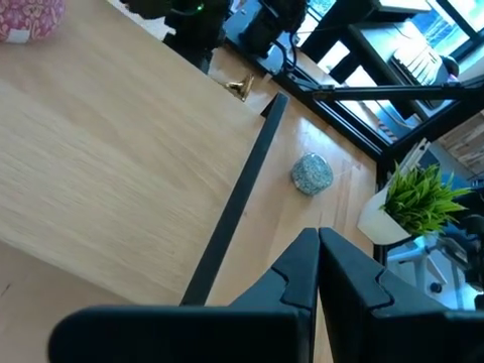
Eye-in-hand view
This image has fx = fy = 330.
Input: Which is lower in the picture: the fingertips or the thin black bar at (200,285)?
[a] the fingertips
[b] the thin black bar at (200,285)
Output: b
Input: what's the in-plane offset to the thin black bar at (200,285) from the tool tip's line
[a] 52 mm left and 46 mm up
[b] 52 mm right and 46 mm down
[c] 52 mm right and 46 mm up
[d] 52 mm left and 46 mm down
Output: d
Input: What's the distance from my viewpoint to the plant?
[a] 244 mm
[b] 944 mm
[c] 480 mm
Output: c
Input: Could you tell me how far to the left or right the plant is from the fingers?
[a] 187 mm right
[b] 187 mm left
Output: a
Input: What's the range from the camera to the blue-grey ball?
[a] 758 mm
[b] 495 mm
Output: b
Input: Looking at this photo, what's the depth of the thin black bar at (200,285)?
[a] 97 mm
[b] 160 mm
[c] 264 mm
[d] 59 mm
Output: b
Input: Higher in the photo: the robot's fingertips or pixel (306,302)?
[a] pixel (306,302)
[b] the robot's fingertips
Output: b
